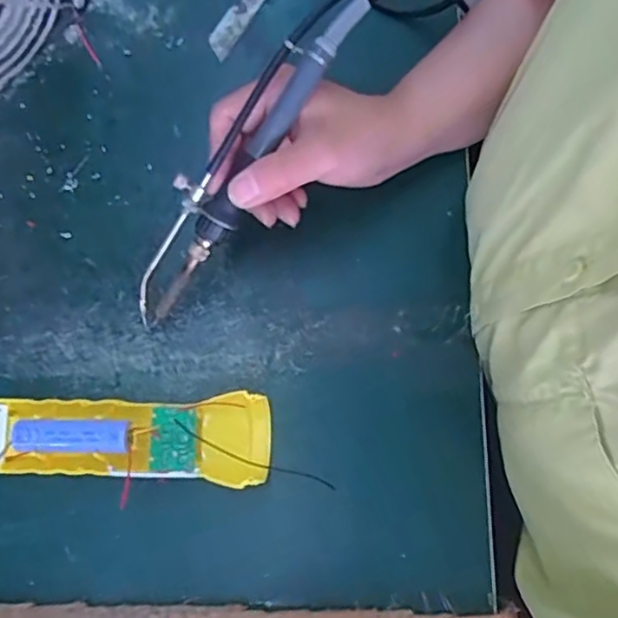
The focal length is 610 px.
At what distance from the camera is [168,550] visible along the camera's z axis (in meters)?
0.34

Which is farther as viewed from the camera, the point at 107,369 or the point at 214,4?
the point at 214,4

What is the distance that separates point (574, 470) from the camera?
265 millimetres

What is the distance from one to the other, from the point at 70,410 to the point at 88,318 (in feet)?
0.20

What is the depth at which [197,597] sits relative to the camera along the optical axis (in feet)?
1.08

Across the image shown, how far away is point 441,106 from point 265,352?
0.18m

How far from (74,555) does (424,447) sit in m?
0.21

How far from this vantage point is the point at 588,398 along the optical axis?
9.82 inches

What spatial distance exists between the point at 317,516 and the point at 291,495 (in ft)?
0.06

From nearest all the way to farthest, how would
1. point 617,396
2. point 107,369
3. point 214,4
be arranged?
point 617,396 → point 107,369 → point 214,4

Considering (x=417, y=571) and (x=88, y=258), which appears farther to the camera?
(x=88, y=258)

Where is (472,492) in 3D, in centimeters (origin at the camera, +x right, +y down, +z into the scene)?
(9.6, 10.8, 34.9)

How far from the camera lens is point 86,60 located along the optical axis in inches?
16.55

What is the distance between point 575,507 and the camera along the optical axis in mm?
271

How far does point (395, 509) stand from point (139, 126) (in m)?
0.29

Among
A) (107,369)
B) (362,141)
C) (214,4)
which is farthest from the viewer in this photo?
(214,4)

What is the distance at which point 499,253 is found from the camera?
1.019 ft

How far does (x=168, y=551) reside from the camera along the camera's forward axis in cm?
33.9

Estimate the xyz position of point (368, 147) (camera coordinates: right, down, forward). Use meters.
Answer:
(0.032, -0.087, 0.337)

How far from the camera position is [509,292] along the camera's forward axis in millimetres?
301

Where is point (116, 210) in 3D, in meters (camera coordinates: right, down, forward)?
(-0.124, -0.062, 0.395)

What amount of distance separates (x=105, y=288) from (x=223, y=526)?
16.3 centimetres
